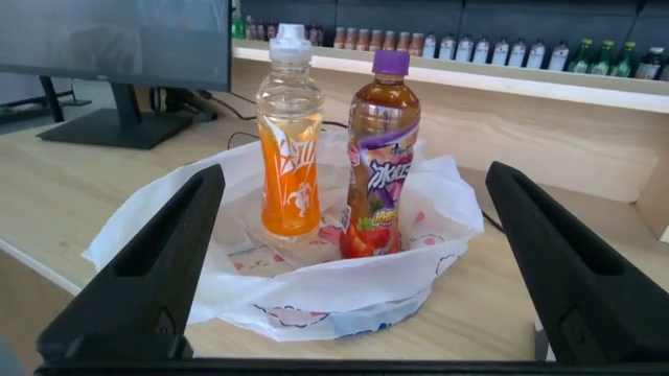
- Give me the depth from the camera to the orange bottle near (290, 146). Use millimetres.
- 335 millimetres
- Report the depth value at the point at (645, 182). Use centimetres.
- 49.8 centimetres
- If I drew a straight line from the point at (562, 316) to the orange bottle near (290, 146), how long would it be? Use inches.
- 11.0 inches
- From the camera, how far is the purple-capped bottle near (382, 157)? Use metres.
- 0.297 metres
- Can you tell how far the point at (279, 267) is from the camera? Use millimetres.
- 361 millimetres
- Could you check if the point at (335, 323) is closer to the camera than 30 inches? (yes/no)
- yes
